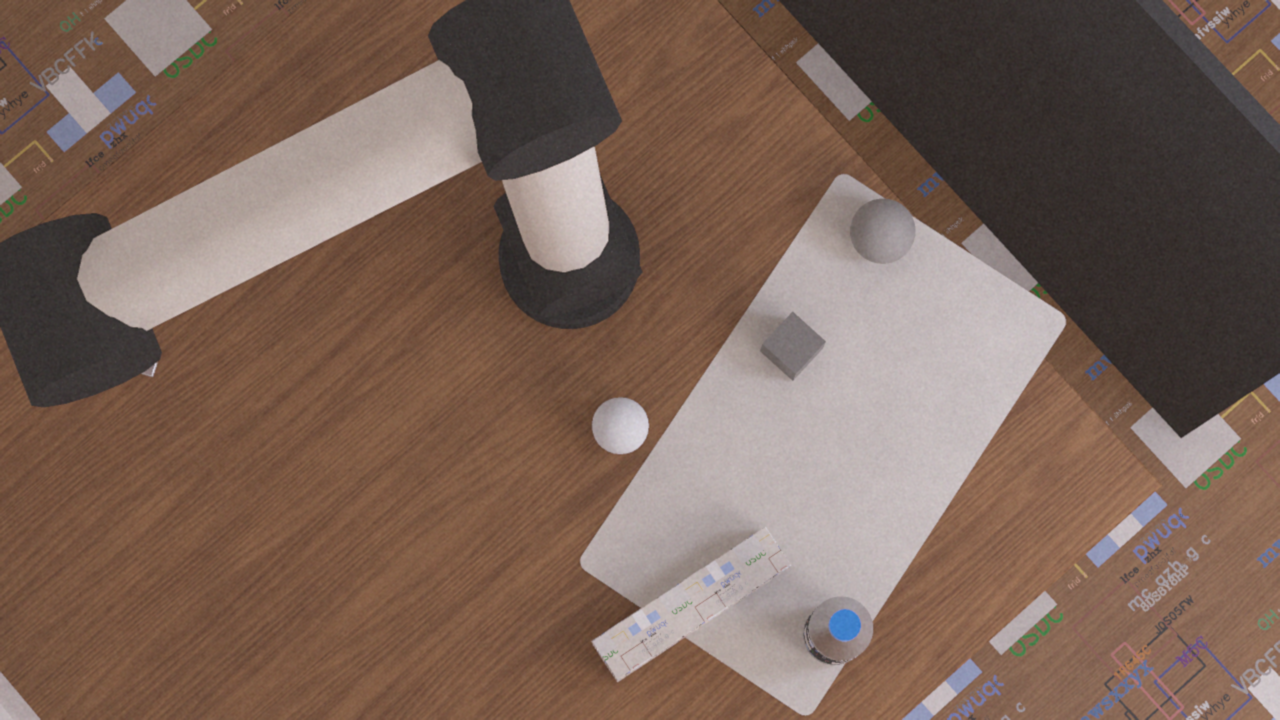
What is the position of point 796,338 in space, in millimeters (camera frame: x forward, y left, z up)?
(2764, -158, 22)

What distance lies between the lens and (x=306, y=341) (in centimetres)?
280.7

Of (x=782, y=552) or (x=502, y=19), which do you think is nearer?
(x=502, y=19)

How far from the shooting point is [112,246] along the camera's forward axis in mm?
2131

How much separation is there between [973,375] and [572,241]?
0.51m

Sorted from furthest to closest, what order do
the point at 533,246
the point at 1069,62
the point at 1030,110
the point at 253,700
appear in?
1. the point at 1030,110
2. the point at 1069,62
3. the point at 253,700
4. the point at 533,246

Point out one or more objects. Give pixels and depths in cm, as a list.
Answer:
- box (691,604): 272.7 cm

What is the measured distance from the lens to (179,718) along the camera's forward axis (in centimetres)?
274.4

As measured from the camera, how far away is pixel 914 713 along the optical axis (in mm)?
3659

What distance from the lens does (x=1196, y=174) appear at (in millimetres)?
2915

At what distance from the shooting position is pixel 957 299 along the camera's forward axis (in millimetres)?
2818

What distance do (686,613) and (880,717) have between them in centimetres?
22.3

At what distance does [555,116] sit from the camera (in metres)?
2.02

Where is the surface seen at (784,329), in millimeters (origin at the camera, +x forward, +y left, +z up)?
(2765, -146, 31)

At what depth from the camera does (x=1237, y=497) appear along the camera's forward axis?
370.9 cm

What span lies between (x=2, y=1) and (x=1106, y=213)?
1570mm

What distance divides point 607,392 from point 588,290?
155 millimetres

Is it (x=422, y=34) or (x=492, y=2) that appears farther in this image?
(x=422, y=34)
